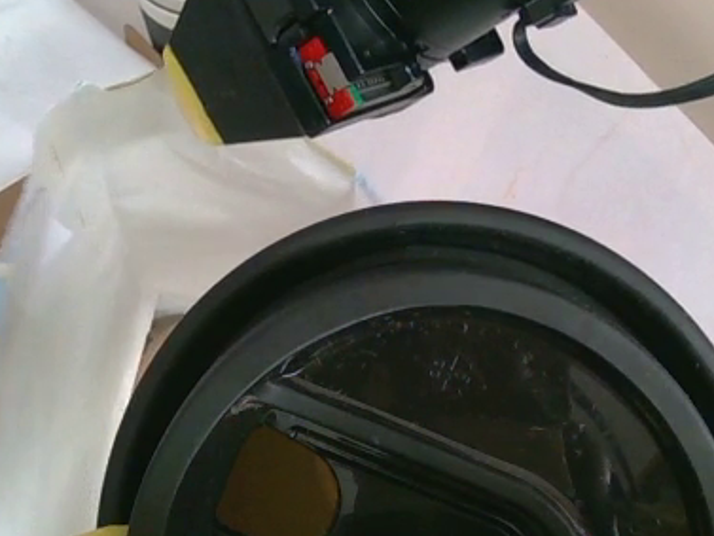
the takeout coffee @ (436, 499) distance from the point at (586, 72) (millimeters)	643
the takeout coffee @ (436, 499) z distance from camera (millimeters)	87
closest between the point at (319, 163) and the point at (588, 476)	point at (588, 476)
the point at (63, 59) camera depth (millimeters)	542
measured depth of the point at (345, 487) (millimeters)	87
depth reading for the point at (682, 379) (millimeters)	90
